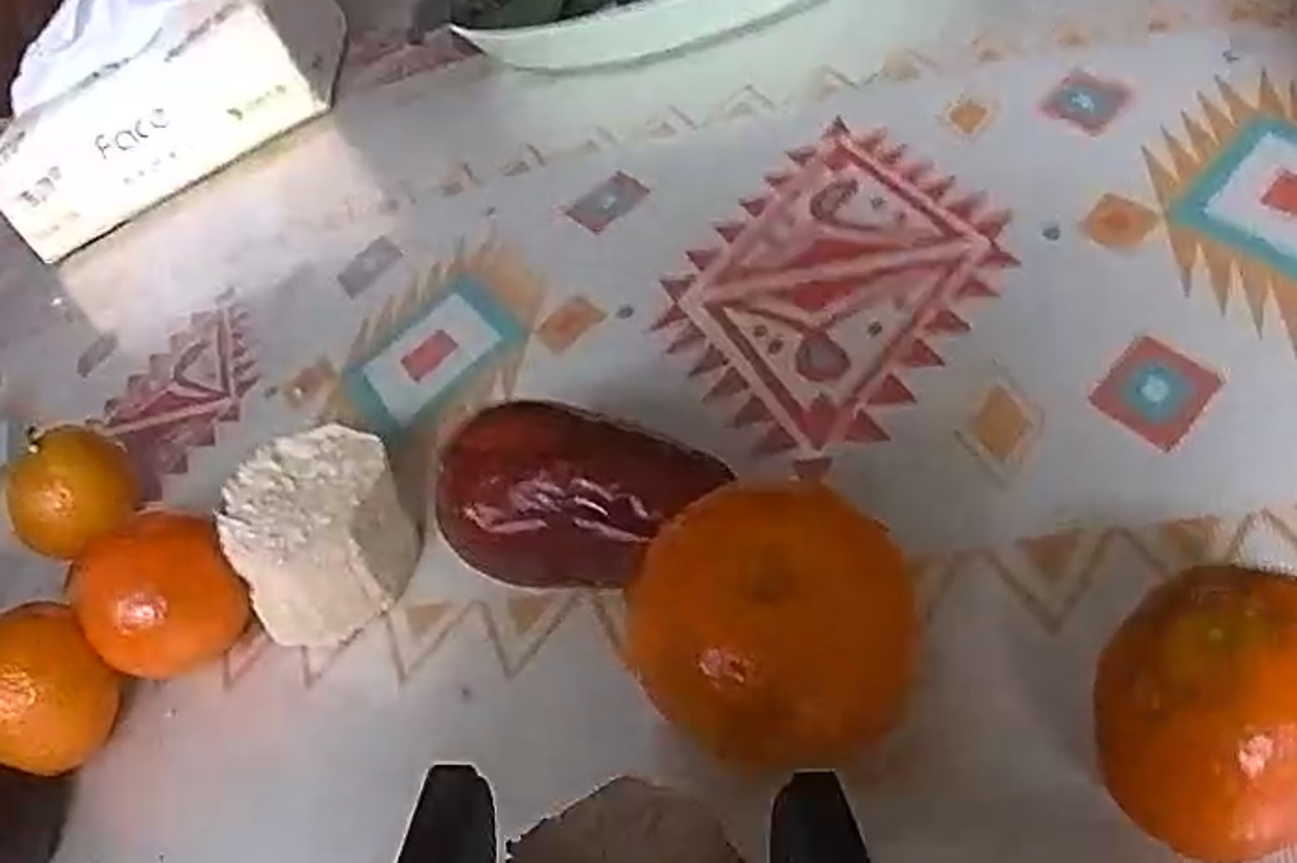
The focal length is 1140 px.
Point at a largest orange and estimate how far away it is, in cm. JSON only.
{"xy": [777, 602], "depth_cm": 13.4}
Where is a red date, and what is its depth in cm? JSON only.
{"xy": [549, 493], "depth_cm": 17.0}
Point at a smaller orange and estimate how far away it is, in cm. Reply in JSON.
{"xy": [158, 602], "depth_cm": 20.0}
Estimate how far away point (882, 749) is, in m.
0.147
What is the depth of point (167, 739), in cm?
20.7
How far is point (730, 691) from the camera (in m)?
0.134
